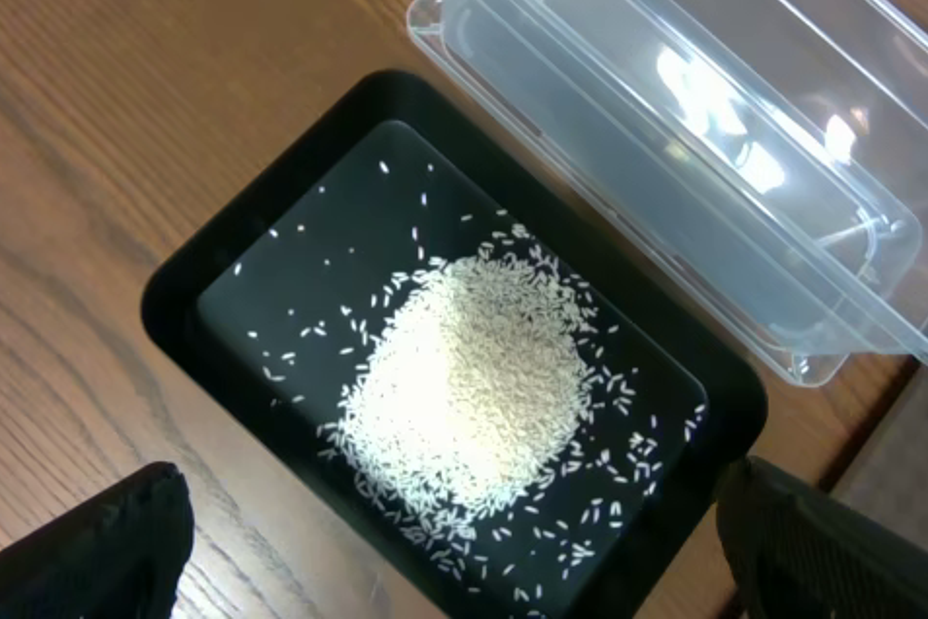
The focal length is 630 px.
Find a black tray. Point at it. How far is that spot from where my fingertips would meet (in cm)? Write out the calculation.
Where the fingertips would meet: at (444, 493), depth ≈ 9.5 cm
Black tray: at (244, 275), depth ≈ 33.6 cm
Ahead = object depth − fingertip depth = 33.6 − 9.5 = 24.1 cm
Right of the fingertips ≈ -10.9 cm
Down from the fingertips ≈ -3.1 cm
Straight-line distance = √(ahead² + right² + down²) = √(24.1² + (-10.9)² + (-3.1)²) = 26.6 cm
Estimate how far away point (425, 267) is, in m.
0.35
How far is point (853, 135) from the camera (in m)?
0.36
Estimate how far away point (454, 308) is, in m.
0.34
